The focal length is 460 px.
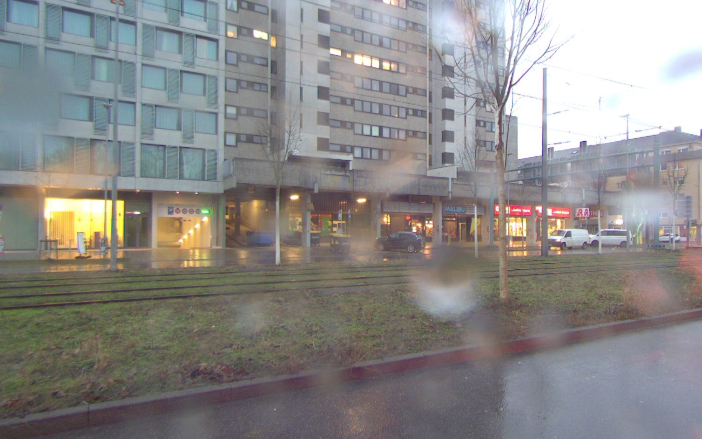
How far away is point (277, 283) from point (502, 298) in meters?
4.93

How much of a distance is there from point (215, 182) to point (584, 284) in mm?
30791

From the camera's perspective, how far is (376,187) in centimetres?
3578

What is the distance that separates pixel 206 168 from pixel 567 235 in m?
34.6

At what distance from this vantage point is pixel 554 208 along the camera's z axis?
56.0 m

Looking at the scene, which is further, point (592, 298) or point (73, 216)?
point (73, 216)

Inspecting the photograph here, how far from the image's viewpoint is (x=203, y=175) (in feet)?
119

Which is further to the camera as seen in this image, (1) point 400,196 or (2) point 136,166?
(1) point 400,196

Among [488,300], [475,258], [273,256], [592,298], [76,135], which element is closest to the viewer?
[488,300]

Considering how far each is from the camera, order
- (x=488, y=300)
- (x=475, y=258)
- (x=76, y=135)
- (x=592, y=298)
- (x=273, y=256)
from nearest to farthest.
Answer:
(x=488, y=300), (x=592, y=298), (x=273, y=256), (x=475, y=258), (x=76, y=135)

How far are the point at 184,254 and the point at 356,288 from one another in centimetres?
3166

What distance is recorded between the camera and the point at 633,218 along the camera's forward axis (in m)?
53.4

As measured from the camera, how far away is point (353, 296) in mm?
8379

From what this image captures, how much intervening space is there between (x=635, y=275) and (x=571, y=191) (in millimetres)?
47530

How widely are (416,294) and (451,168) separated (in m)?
49.1

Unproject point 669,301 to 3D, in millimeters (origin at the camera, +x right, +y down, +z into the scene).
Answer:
(5406, 1335, 7556)

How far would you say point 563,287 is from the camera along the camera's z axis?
972cm

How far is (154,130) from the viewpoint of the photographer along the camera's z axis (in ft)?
113

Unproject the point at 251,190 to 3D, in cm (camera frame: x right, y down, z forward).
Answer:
(-989, -281, 4627)

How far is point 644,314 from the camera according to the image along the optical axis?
6.78m

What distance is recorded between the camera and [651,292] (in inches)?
343

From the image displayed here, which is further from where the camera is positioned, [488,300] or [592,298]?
[592,298]

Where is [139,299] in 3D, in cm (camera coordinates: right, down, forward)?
(-357, 131, 791)
